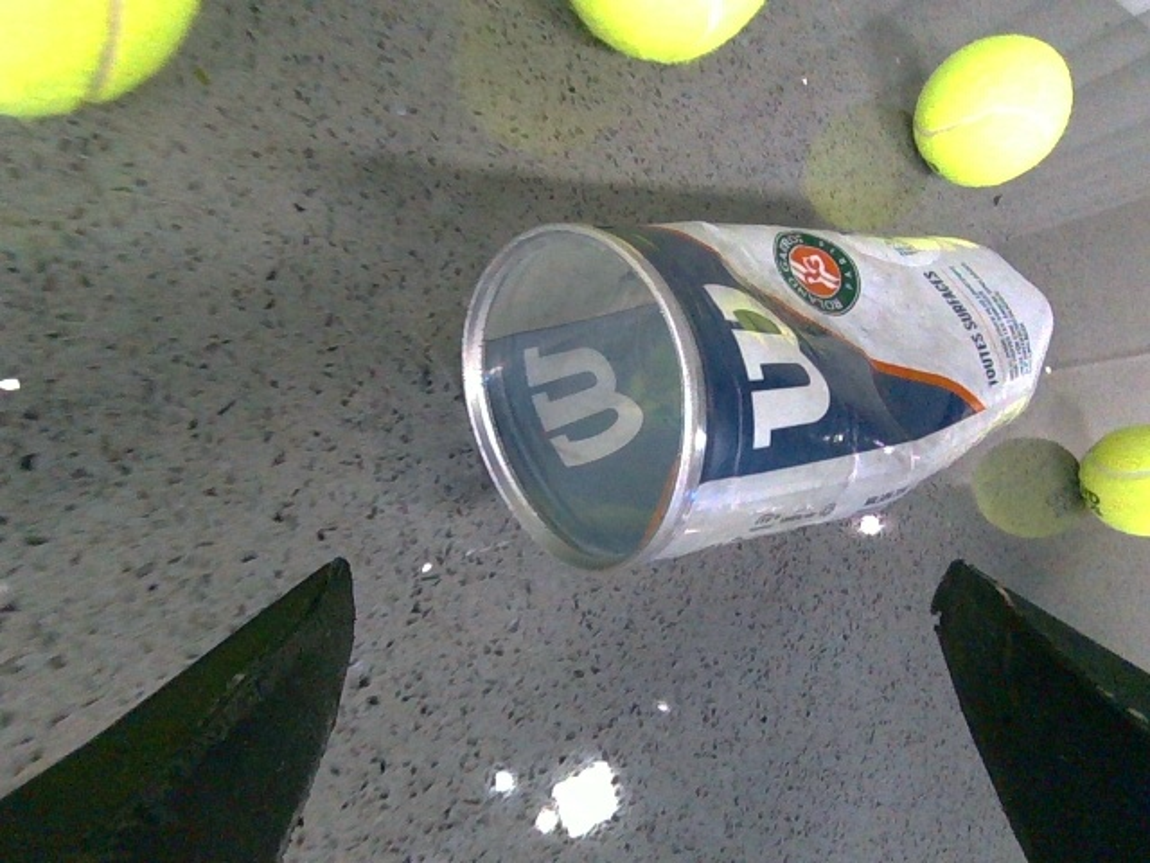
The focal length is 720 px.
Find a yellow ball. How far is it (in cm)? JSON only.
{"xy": [992, 115], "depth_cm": 32.8}
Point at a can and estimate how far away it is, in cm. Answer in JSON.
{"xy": [685, 387], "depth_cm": 13.0}
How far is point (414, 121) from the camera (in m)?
0.184
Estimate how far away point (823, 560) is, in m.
0.266
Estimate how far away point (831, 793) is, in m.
0.250
